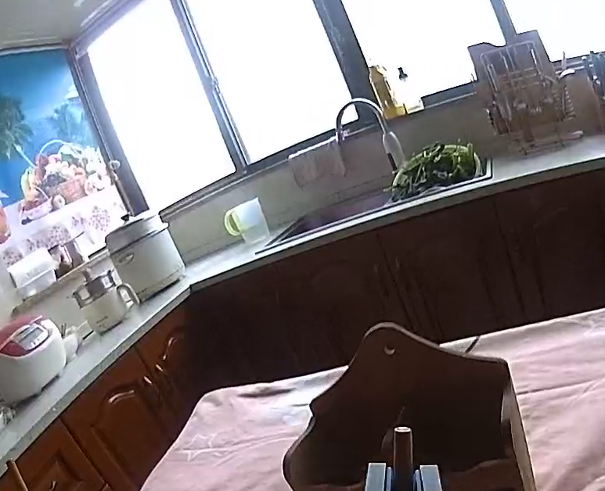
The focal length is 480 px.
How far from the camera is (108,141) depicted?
8.070 feet

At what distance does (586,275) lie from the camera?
46.56 inches

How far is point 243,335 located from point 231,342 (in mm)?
68

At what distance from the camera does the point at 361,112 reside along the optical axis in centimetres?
186.4

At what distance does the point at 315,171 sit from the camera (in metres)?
1.96

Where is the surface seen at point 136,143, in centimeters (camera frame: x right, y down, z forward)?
(-90.4, -57.9, 247.9)

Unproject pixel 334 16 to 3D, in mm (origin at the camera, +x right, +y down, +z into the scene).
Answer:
(92, -1010, 1938)

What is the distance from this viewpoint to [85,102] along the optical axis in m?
2.40

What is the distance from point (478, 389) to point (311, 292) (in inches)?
49.11

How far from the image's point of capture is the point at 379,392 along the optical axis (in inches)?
11.93

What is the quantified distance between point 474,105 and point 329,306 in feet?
3.00

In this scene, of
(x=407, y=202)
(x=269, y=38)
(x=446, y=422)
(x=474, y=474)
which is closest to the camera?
(x=474, y=474)

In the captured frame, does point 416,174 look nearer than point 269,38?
Yes

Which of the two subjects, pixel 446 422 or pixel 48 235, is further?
pixel 48 235

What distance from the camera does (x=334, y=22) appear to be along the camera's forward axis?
1948 millimetres

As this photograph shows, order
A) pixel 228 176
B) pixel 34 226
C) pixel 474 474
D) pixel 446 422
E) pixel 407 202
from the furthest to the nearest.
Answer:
pixel 228 176 → pixel 34 226 → pixel 407 202 → pixel 446 422 → pixel 474 474

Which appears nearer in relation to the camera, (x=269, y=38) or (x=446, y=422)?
(x=446, y=422)

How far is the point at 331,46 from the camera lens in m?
1.98

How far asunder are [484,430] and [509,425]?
4.8cm

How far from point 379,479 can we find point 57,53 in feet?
9.25

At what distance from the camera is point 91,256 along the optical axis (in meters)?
2.11

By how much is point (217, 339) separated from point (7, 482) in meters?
0.95

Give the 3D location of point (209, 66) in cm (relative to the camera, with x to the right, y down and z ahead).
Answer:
(-47.5, -88.3, 221.7)
